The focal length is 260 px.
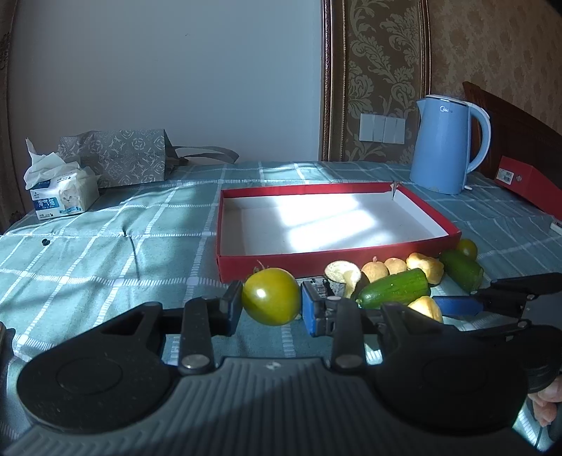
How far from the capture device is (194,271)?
0.275 metres

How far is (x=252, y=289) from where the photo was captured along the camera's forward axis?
0.130 meters

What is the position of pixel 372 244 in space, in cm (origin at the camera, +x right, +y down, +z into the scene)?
(13.3, 3.0, 33.0)

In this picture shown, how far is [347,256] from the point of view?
0.858 feet

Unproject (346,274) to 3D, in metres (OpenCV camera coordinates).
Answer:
(0.068, 0.047, 0.229)

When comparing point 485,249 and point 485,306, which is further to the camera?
point 485,249

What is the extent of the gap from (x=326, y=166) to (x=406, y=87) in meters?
0.431

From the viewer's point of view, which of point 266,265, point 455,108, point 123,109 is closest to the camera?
point 266,265

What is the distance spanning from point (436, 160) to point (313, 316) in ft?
1.925

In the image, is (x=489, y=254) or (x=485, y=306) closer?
(x=485, y=306)

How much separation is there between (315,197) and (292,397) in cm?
39.6

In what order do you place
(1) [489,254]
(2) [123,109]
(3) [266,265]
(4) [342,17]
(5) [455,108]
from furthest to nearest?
(2) [123,109] → (4) [342,17] → (5) [455,108] → (1) [489,254] → (3) [266,265]

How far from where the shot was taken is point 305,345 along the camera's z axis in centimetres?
19.4

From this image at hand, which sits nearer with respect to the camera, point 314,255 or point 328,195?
point 314,255

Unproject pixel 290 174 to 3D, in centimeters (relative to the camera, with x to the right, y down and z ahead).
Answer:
(4.2, -11.2, 60.2)

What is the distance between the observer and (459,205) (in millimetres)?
465

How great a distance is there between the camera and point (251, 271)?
258mm

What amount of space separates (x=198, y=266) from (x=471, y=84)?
1.182m

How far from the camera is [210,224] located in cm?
38.0

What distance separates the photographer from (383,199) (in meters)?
0.448

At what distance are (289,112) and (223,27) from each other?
0.356 m

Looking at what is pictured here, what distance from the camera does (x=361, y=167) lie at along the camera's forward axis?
0.682 m

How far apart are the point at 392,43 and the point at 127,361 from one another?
953 mm
